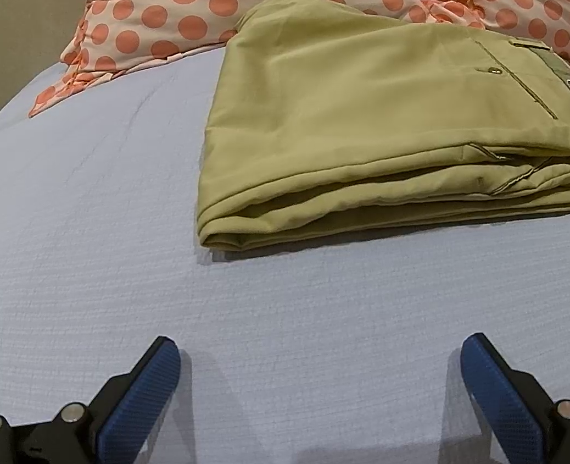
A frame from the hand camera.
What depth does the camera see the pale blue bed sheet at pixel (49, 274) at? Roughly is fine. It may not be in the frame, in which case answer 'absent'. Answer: About 143 millimetres.
